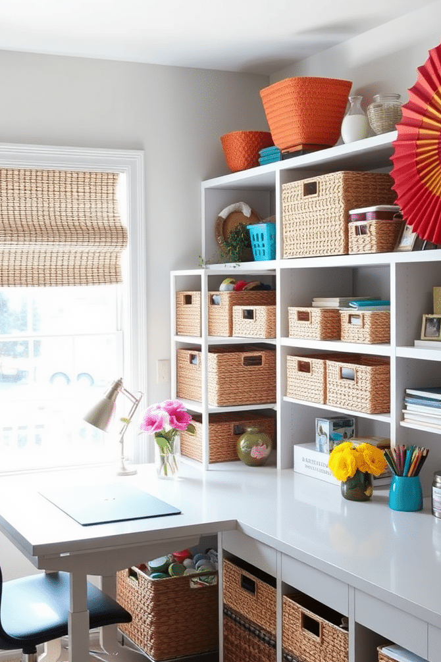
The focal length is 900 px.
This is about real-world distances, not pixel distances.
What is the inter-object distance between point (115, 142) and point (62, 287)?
2.25ft

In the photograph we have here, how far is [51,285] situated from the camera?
3.86 m

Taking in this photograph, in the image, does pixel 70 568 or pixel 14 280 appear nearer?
pixel 70 568

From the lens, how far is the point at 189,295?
401 cm

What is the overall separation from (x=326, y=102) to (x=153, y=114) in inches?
36.5

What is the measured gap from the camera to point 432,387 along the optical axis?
304 centimetres

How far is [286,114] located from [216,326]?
0.92m

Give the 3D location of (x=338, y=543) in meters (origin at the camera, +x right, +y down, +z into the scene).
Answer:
(0.35, 0.62, 2.62)

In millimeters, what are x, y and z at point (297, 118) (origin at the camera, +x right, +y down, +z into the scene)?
(296, -817, 3463)

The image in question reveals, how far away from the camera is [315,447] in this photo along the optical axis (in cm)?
353

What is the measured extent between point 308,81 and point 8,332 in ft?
5.36

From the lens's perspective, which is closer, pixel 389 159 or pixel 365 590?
pixel 365 590

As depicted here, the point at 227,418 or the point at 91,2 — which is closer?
the point at 91,2

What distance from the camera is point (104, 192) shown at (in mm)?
3961

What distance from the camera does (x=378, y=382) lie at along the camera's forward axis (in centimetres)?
310

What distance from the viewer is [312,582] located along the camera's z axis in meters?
2.60

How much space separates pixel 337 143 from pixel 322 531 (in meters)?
1.69

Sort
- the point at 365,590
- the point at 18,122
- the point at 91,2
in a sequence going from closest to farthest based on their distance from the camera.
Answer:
the point at 365,590 → the point at 91,2 → the point at 18,122

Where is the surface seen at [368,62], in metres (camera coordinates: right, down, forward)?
(0.58, -1.06, 3.56)

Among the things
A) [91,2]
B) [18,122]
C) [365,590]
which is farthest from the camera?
[18,122]

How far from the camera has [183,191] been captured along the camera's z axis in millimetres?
4128

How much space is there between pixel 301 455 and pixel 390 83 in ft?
4.83

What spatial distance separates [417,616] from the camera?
214cm
